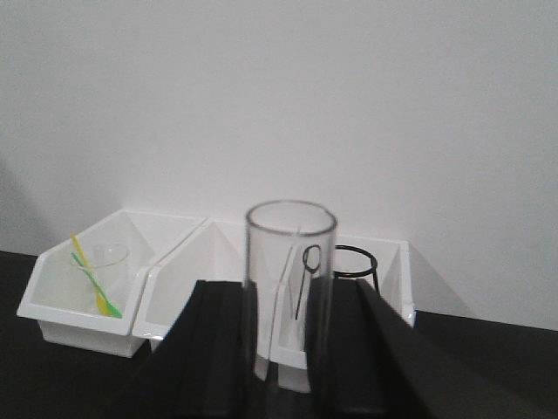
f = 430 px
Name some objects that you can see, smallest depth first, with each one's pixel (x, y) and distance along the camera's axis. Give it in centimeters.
black wire frame: [372, 271], 51.5 cm
white plastic bin: [64, 308], 58.3 cm
yellow plastic spoon: [105, 306], 60.6 cm
white plastic bin: [392, 271], 61.0 cm
white plastic bin: [216, 250], 69.3 cm

